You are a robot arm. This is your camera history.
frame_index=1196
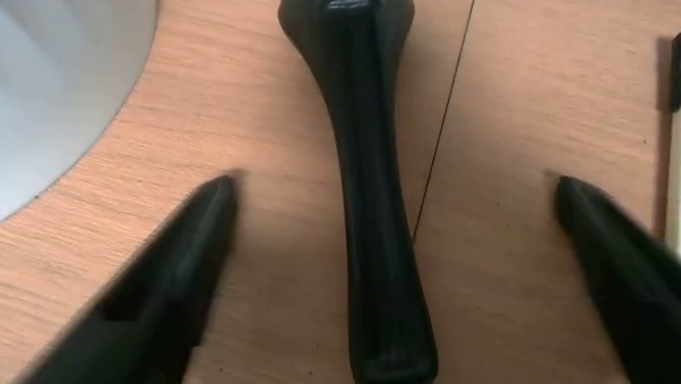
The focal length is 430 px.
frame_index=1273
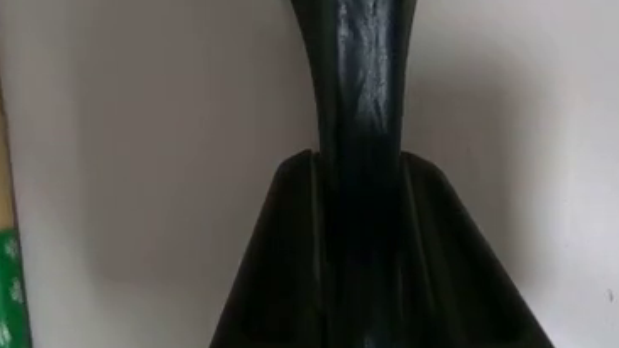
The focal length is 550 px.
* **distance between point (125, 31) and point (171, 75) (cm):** 1.4
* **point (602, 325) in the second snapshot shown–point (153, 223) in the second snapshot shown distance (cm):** 11.7
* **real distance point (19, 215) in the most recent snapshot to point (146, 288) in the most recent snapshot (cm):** 3.5
